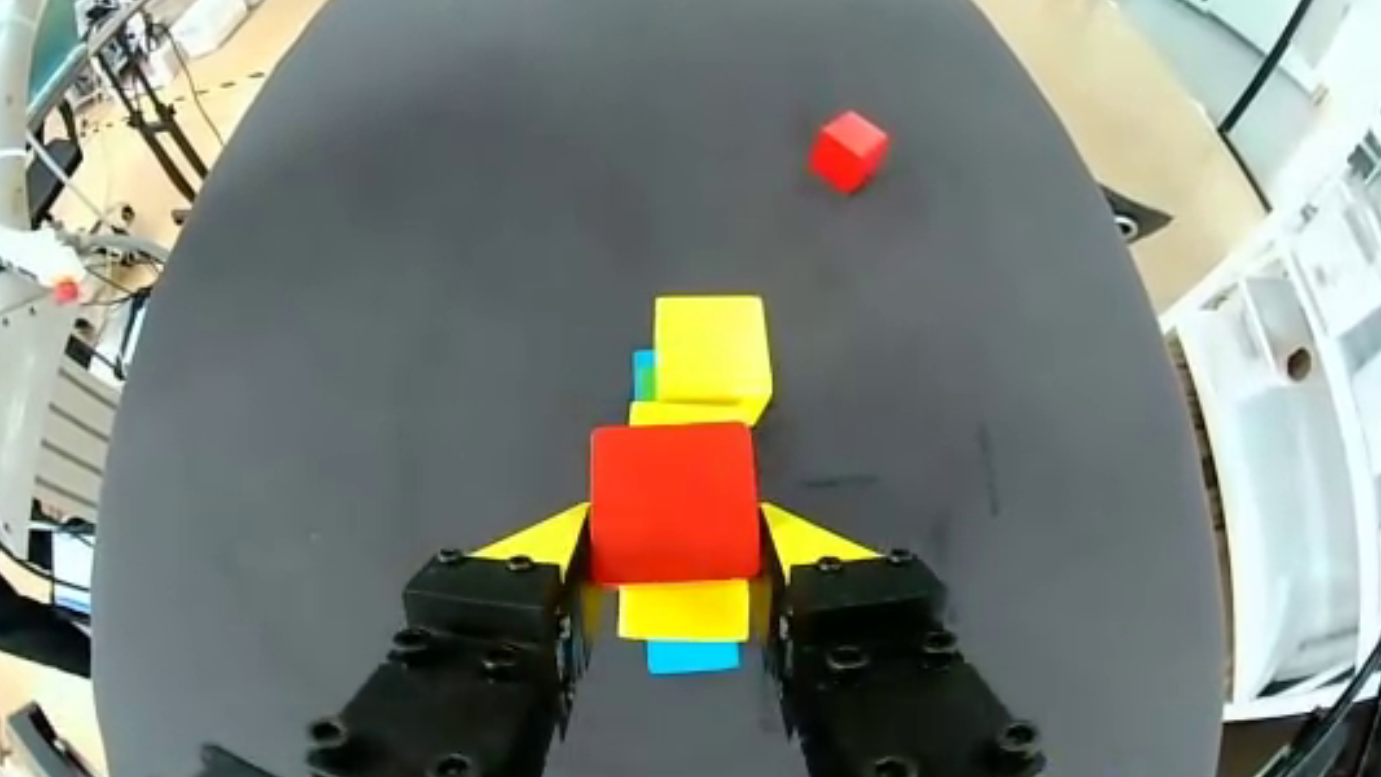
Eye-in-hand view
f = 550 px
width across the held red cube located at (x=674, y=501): 0.033 meters
